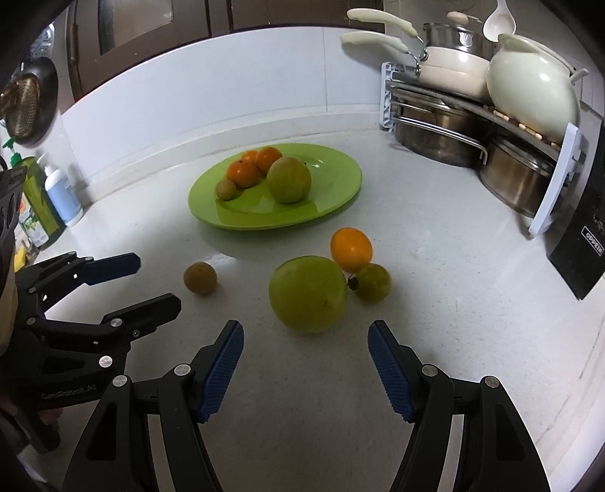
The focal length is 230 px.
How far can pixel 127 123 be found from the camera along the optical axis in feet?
1.006

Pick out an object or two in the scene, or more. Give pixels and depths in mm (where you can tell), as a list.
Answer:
- small brown fruit [199,278]: 169 mm
- black knife block [582,235]
- small green fruit [373,282]: 156 mm
- green plate [235,223]: 213 mm
- large green fruit [308,294]: 128 mm

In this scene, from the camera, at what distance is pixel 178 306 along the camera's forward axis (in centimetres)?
13.2

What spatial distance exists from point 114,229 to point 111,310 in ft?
0.572

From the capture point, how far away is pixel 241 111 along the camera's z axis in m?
0.383

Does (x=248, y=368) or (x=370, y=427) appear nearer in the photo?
(x=370, y=427)

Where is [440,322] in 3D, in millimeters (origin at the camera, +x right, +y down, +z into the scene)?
(101, 47, 151)

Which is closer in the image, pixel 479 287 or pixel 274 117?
pixel 479 287

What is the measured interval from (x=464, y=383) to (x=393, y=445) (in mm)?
70

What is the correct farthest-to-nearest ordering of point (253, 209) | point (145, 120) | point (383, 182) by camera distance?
point (145, 120) → point (383, 182) → point (253, 209)

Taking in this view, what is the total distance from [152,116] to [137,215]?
0.223 m

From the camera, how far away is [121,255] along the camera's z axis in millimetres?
146

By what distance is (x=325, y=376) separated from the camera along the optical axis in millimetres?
134

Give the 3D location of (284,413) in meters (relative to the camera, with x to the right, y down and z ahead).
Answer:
(-0.014, 0.093, 0.119)

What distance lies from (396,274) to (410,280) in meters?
0.013

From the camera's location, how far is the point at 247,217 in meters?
0.227

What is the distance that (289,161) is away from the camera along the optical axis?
0.762 ft

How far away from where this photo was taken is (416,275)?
0.184 meters
